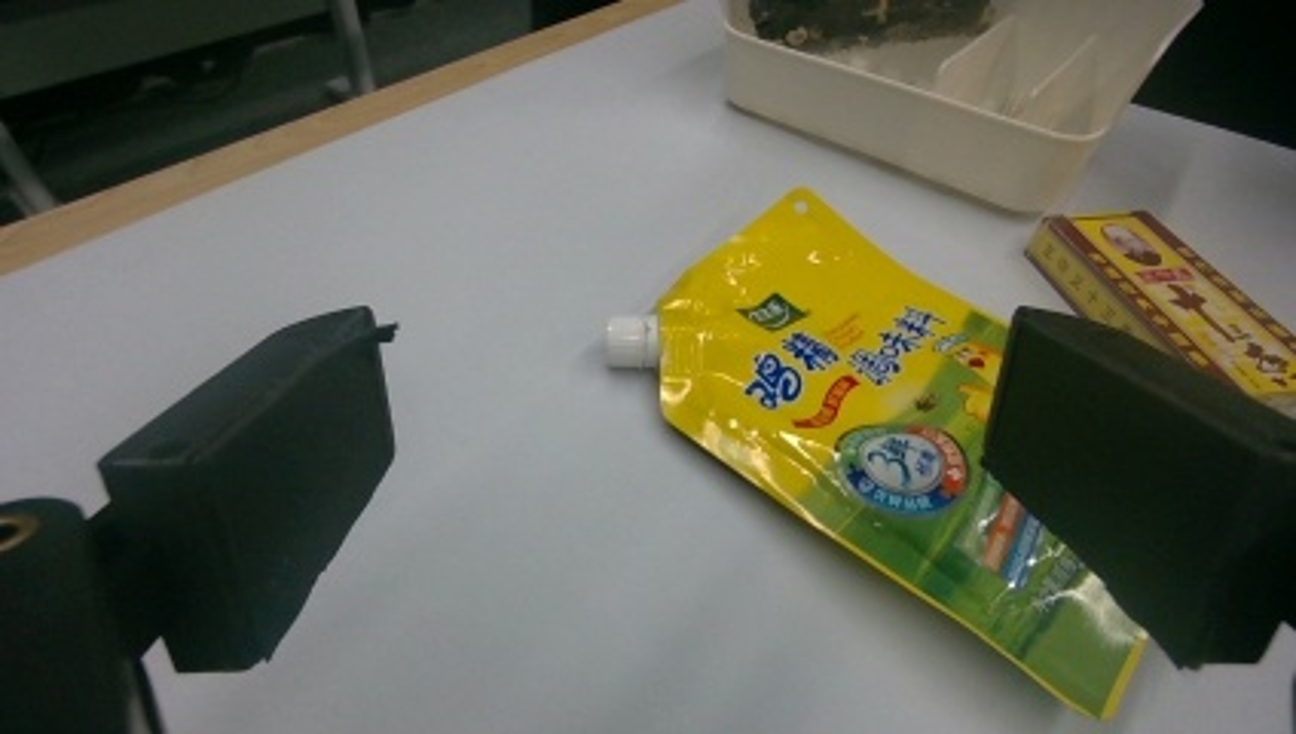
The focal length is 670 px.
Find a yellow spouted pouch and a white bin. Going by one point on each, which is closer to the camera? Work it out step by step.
Yellow spouted pouch: at (829, 365), depth ≈ 25.5 cm
White bin: at (982, 111), depth ≈ 33.4 cm
Comparison: 25.5 < 33.4
Closer to the camera: yellow spouted pouch
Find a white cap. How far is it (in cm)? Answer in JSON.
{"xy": [631, 344], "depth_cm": 25.6}
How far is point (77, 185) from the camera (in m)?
1.462
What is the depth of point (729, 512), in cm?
22.6
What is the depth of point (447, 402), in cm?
25.3
